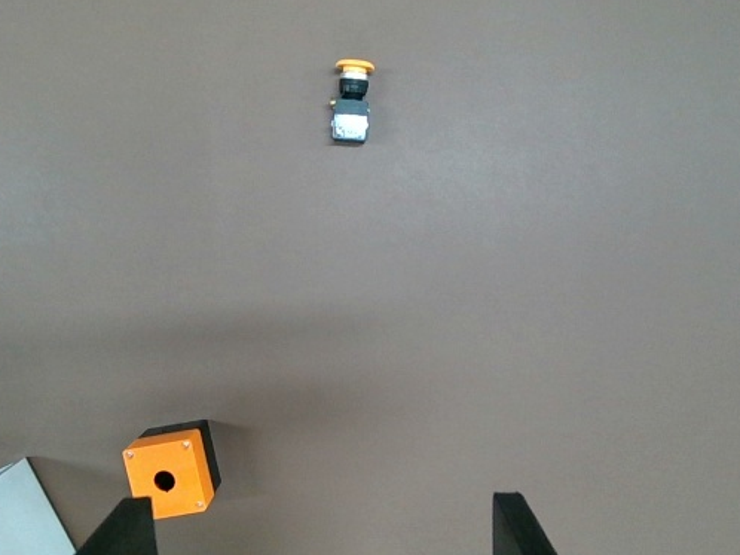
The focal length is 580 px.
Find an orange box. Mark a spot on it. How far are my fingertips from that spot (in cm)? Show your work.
Where the fingertips would meet: at (323, 505), depth ≈ 16.4 cm
Orange box: at (171, 460), depth ≈ 57.9 cm
Ahead = object depth − fingertip depth = 57.9 − 16.4 = 41.5 cm
Right of the fingertips ≈ -18.1 cm
Down from the fingertips ≈ 10.7 cm
Total distance = √(ahead² + right² + down²) = √(41.5² + (-18.1)² + 10.7²) = 46.5 cm
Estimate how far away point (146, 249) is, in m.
0.616
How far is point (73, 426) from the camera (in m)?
0.641
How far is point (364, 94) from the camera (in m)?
0.573
